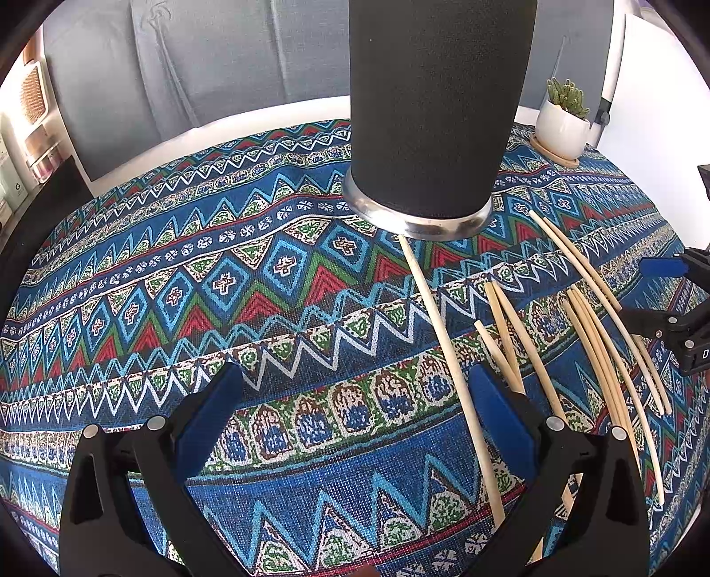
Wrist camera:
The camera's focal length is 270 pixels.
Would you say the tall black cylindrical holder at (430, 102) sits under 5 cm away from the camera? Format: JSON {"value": false}
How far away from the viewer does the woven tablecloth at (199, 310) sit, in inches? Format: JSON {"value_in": 5.3}
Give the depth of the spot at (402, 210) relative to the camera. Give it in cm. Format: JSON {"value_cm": 16.2}
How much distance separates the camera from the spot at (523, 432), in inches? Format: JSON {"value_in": 2.4}
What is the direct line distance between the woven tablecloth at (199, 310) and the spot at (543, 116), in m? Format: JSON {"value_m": 0.429}
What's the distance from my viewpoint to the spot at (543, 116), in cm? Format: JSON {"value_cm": 24.2}
